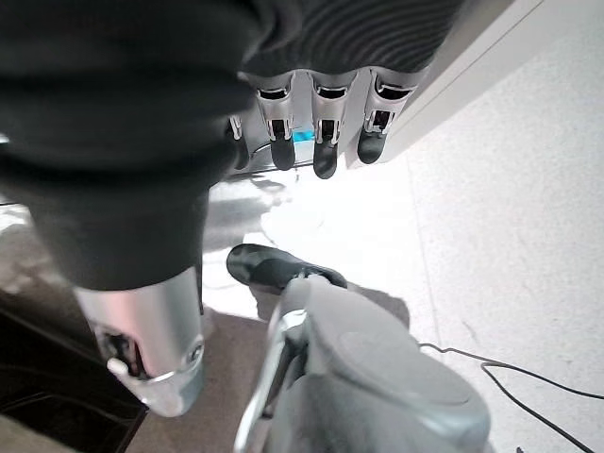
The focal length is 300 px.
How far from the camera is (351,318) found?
134 mm

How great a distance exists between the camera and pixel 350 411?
89 mm

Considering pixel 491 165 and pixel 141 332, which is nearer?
pixel 141 332

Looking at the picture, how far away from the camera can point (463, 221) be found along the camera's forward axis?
53.5 centimetres

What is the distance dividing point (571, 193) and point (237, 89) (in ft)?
2.314

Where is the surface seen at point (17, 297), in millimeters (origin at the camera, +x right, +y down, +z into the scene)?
(-496, 104, 546)

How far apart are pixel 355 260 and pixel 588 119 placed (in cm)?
50.3

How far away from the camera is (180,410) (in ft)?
0.317

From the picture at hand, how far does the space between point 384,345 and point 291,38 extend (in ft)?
0.344

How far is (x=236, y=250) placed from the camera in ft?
1.636

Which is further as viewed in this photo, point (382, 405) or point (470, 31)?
point (470, 31)

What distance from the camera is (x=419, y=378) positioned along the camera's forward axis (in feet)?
0.322

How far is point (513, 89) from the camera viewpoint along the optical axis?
544 millimetres

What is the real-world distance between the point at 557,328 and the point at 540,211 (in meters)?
0.207

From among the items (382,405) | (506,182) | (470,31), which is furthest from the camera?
(506,182)

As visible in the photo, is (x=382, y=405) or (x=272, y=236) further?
(x=272, y=236)

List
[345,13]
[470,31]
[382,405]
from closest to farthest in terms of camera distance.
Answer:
[345,13]
[382,405]
[470,31]

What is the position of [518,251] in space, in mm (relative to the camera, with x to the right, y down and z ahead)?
(408, 19, 528)

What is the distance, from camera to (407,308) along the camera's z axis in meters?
0.529

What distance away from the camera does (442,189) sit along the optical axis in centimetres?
53.9

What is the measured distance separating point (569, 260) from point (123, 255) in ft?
2.323

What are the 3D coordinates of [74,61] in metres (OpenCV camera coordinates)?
(-0.030, -0.025, 0.041)

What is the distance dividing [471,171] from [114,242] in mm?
614
